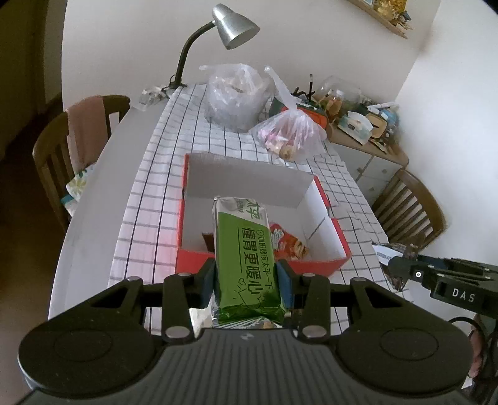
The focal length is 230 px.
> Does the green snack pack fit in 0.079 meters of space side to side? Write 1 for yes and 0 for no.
1
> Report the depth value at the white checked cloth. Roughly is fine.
0.38 meters
